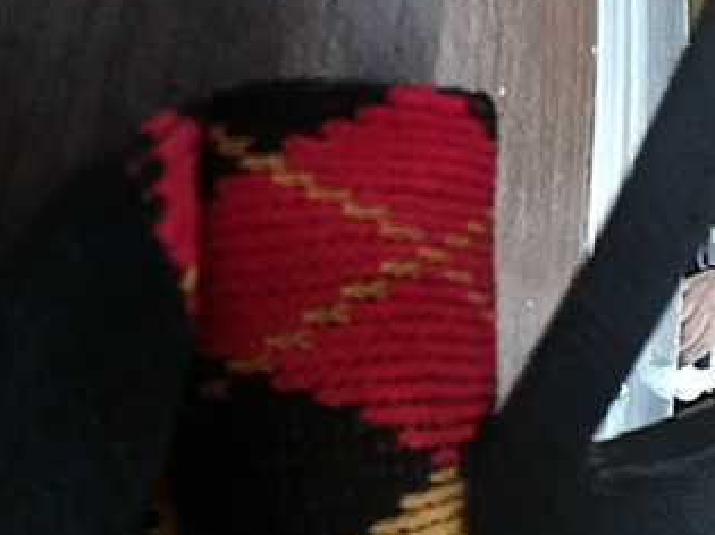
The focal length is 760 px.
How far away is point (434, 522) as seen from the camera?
0.228 feet

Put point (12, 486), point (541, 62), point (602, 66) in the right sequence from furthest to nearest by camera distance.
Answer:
point (602, 66) > point (541, 62) > point (12, 486)

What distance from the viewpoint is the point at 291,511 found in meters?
0.067

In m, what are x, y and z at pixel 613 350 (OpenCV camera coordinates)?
(0.025, 0.008, 0.071)

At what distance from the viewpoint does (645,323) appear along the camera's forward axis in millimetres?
70

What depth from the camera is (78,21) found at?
0.220 feet

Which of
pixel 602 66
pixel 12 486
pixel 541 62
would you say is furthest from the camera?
pixel 602 66

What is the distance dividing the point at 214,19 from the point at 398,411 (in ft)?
0.163

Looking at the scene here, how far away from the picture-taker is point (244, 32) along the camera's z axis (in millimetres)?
91

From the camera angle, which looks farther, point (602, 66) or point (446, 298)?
point (602, 66)

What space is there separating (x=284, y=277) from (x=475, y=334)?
2.0 centimetres

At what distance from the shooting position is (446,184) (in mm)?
73

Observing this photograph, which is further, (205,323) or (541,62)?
(541,62)

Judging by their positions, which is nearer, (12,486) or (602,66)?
(12,486)

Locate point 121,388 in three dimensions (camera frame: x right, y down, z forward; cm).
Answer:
(-1.9, 1.0, 6.1)

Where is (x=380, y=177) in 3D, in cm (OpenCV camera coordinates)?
(0.2, -0.8, 7.0)

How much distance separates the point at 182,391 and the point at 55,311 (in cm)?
1.4

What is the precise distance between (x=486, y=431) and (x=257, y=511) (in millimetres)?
24

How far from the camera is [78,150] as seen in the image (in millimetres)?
69

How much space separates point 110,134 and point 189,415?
0.029 m

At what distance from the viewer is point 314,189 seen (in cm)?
6.8

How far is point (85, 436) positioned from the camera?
0.192 ft

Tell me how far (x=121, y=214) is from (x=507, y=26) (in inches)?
5.86
